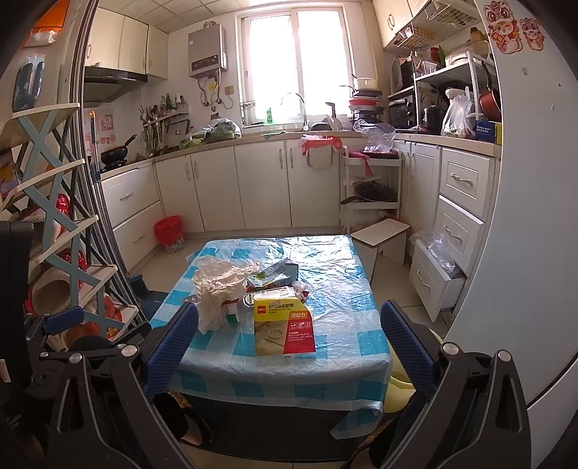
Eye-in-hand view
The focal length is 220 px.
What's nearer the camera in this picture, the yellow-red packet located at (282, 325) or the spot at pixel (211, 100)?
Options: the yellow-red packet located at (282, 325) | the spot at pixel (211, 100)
the yellow-red packet located at (282, 325)
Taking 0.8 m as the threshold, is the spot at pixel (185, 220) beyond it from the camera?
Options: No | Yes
Yes
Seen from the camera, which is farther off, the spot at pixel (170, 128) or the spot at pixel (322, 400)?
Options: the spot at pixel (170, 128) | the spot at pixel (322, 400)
the spot at pixel (170, 128)
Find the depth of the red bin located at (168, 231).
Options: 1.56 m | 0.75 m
1.56 m
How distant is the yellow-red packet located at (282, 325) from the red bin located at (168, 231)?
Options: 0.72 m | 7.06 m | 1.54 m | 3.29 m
1.54 m
